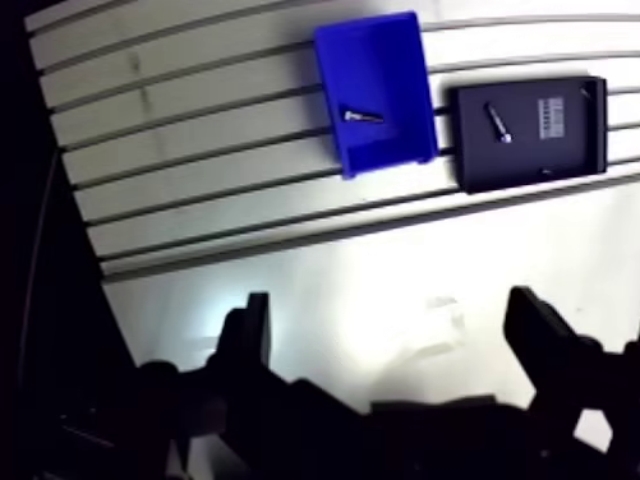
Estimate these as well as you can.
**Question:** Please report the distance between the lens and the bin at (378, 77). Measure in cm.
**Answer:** 52.8 cm

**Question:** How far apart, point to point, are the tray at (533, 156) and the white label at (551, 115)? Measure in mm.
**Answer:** 58 mm

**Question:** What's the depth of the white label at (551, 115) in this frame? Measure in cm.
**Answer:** 55.2 cm

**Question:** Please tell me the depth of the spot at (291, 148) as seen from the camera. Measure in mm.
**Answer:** 556 mm

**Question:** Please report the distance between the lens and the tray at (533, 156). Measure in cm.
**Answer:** 57.2 cm

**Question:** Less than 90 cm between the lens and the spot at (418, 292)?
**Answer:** yes

